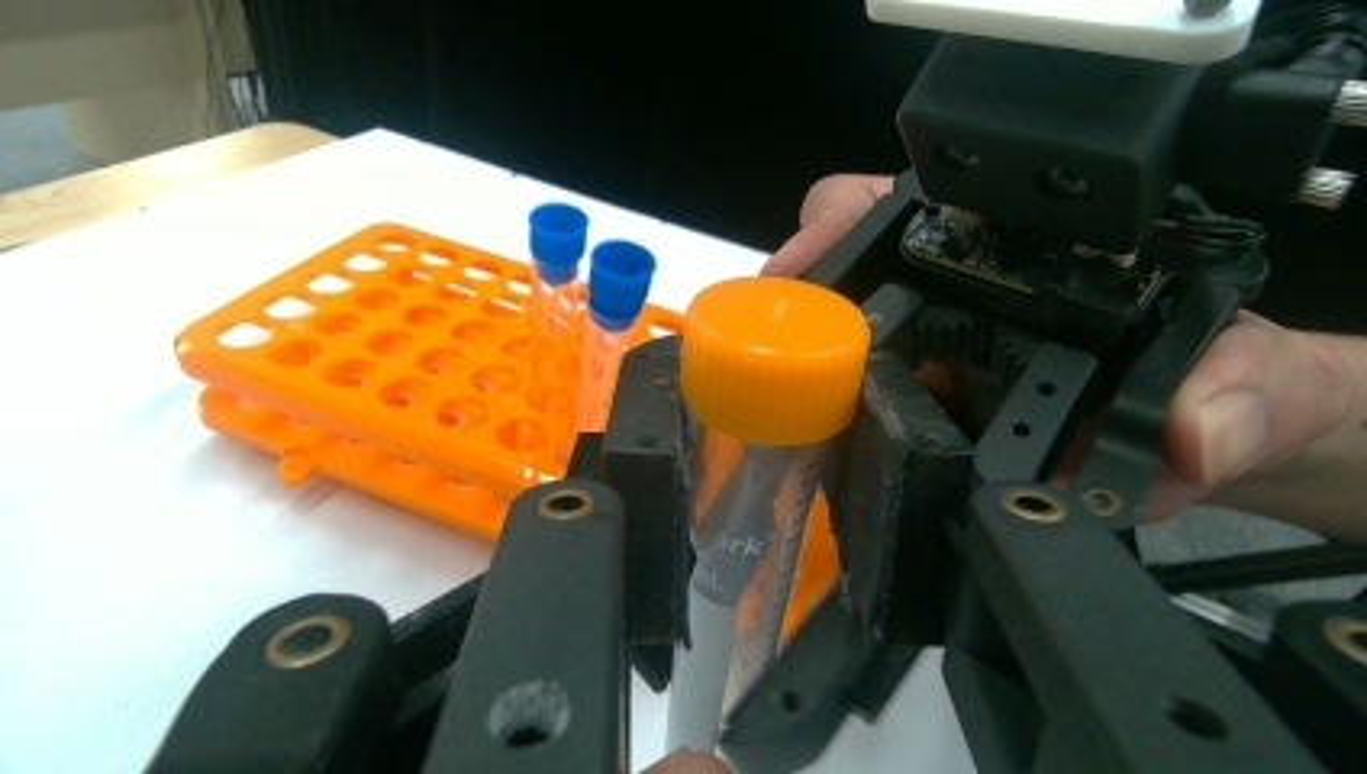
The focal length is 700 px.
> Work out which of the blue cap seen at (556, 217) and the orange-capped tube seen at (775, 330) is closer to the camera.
the orange-capped tube
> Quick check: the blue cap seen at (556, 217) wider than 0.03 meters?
nope
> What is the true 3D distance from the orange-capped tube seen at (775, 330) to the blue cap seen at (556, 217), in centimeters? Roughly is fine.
about 13 centimeters
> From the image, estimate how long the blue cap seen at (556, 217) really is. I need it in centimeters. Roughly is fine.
about 2 centimeters
